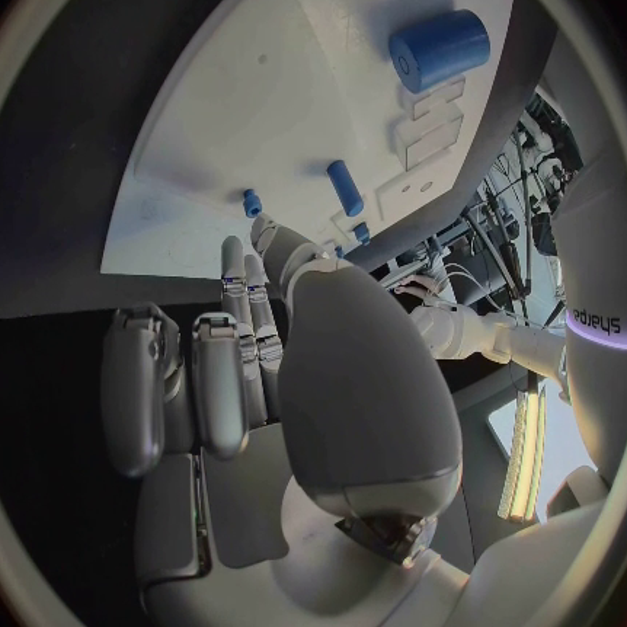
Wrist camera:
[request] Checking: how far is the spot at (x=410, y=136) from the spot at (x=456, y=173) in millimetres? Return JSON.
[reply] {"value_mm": 225}
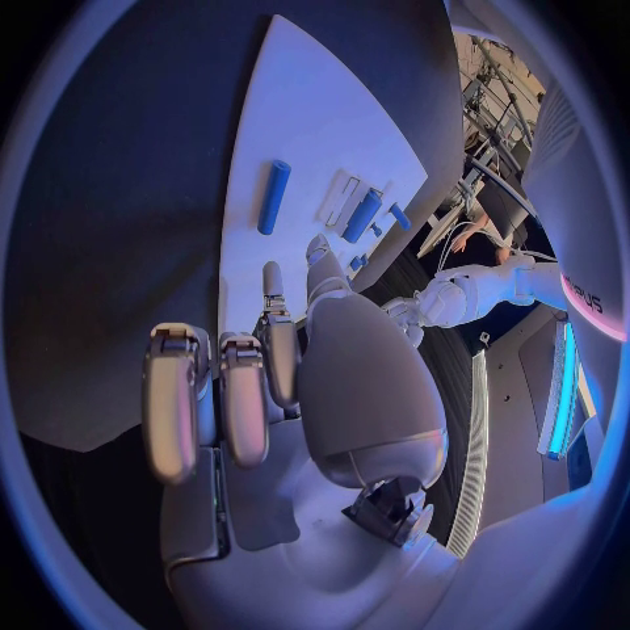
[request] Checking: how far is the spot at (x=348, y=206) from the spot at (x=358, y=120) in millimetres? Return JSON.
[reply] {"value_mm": 82}
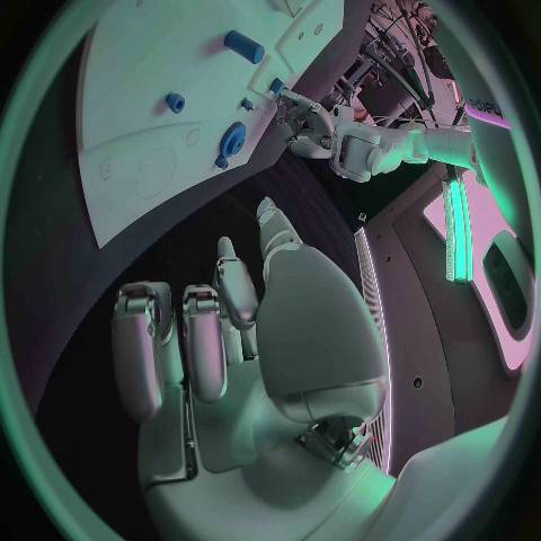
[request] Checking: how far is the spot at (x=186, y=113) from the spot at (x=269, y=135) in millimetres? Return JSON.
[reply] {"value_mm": 354}
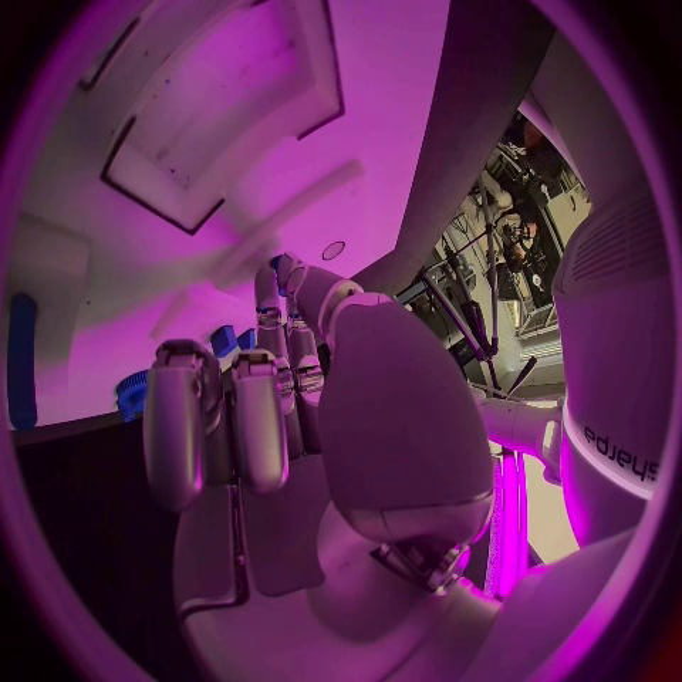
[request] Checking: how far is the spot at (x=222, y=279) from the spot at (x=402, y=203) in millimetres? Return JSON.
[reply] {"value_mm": 168}
